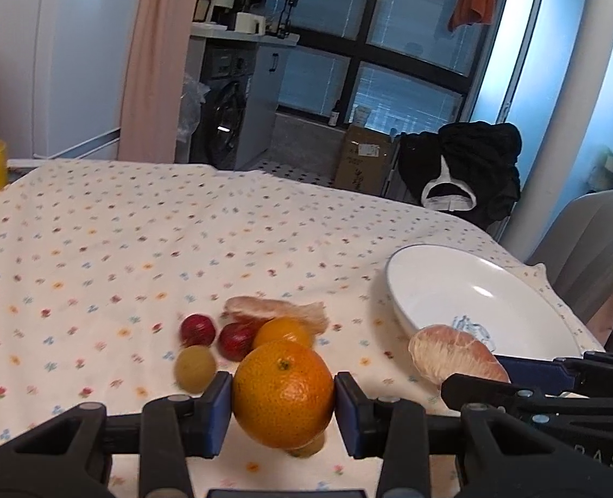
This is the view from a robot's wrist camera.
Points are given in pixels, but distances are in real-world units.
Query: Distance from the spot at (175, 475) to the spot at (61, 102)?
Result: My estimate is 40.0 in.
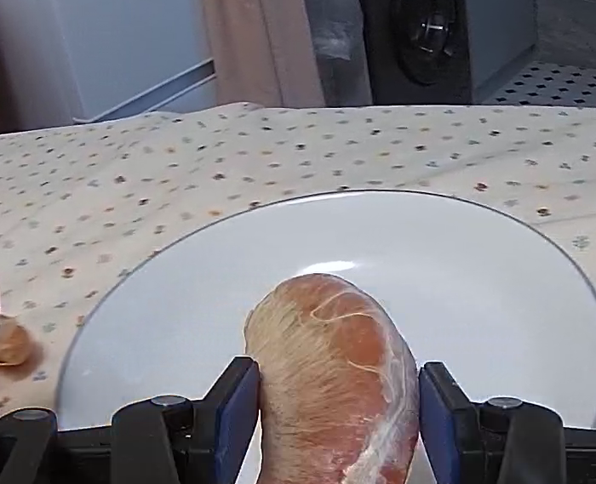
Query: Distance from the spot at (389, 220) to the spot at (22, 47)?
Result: My estimate is 40.3 in.
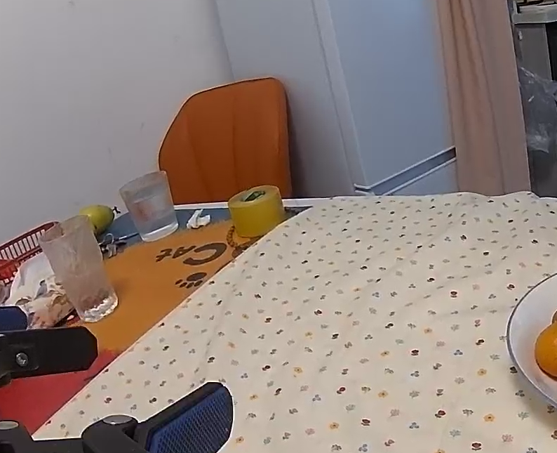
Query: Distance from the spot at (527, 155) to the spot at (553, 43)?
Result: My estimate is 16.0 in.
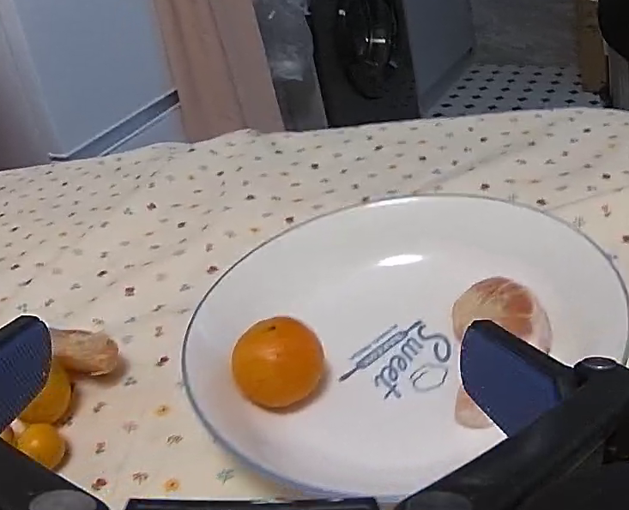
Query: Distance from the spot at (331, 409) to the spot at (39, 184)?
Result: My estimate is 17.6 in.
